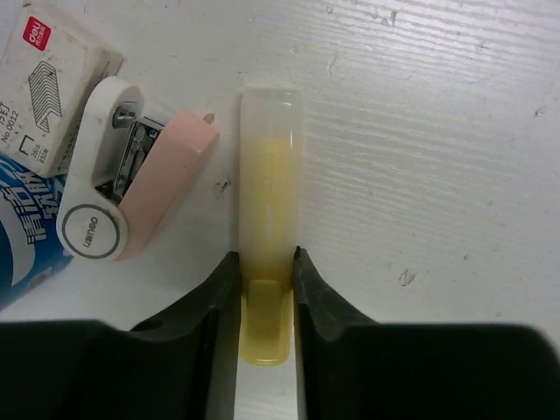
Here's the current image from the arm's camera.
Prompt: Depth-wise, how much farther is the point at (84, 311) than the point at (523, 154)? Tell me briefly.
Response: Around 2.6 centimetres deeper.

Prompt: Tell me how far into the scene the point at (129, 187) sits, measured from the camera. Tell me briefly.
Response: Roughly 12.0 centimetres.

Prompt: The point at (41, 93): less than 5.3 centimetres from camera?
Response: no

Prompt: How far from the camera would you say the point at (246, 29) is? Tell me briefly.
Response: 12.7 centimetres.

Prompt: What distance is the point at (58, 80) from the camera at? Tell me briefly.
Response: Around 11.9 centimetres.

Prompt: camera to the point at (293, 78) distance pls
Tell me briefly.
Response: About 13.1 centimetres.

